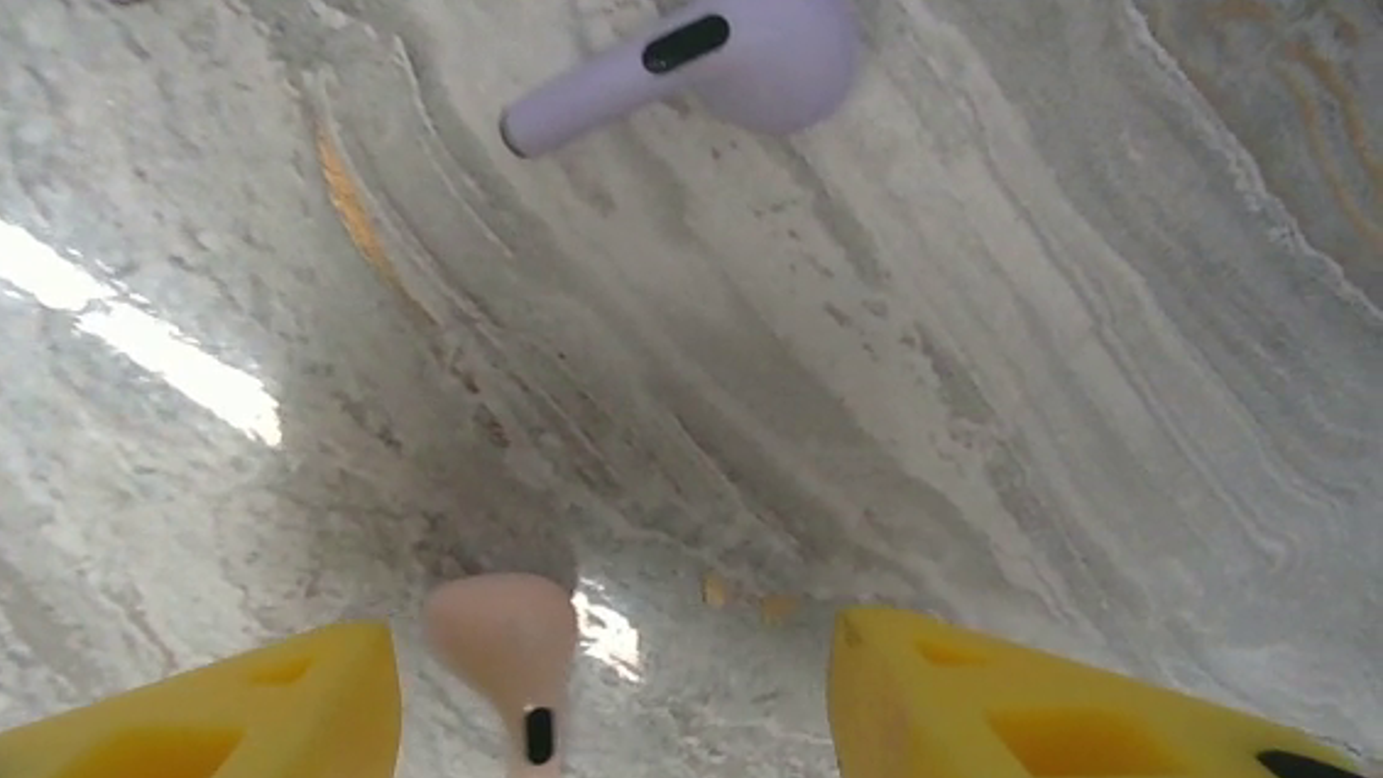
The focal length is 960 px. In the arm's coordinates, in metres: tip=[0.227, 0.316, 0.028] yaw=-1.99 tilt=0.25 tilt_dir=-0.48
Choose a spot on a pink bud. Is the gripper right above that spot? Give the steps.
Pink bud: pixel (507, 659)
Spot straight below the gripper: (610, 587)
Gap right in the image ≈ -0.011 m
Gap up in the image ≈ -0.006 m
Image right, in the arm's axes = (cos(yaw), sin(yaw)) = (cos(-1.99), sin(-1.99)) = (-0.407, -0.913)
Image up, in the arm's axes = (-sin(yaw), cos(yaw)) = (0.913, -0.407)
Move = gap right × image right + gap up × image up = -0.011 × (-0.407, -0.913) + (-0.006) × (0.913, -0.407) = (-0.001, 0.012) m
New position = tip + move = (0.227, 0.316) + (-0.001, 0.012) = (0.226, 0.328) m
Length of the move = √((-0.001)² + 0.012²) = 0.012 m
Lined up (within 0.02 m)? 0.012 < 0.02, so yes
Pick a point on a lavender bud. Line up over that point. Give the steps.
Lavender bud: pixel (698, 64)
Spot straight below the gripper: (610, 587)
Gap right in the image ≈ 0.009 m
Gap up in the image ≈ 0.056 m
Image right, in the arm's axes = (cos(yaw), sin(yaw)) = (cos(-1.99), sin(-1.99)) = (-0.407, -0.913)
Image up, in the arm's axes = (-sin(yaw), cos(yaw)) = (0.913, -0.407)
Move = gap right × image right + gap up × image up = 0.009 × (-0.407, -0.913) + 0.056 × (0.913, -0.407) = (0.047, -0.031) m
New position = tip + move = (0.227, 0.316) + (0.047, -0.031) = (0.274, 0.285) m
Length of the move = √(0.047² + (-0.031)²) = 0.056 m
Lined up before moving (within 0.02 m)? 0.056 ≥ 0.02, so no
